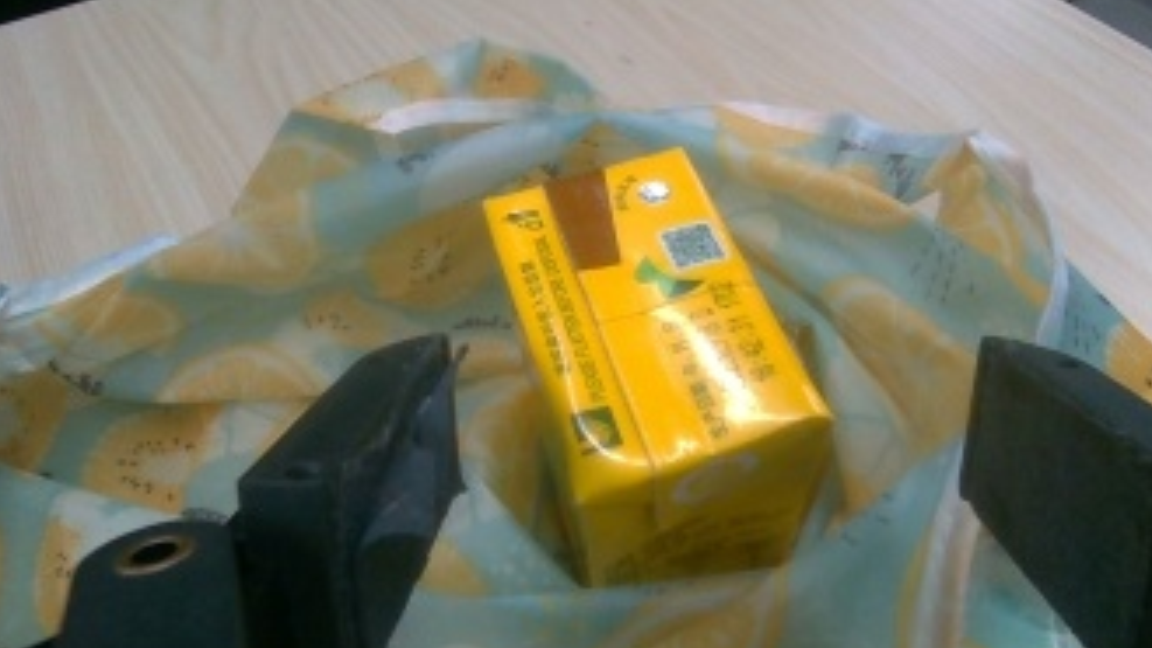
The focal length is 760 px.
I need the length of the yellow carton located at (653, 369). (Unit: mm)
80 mm
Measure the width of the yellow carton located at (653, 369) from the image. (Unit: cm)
4.0 cm
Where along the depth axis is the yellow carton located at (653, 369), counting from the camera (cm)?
12.1 cm
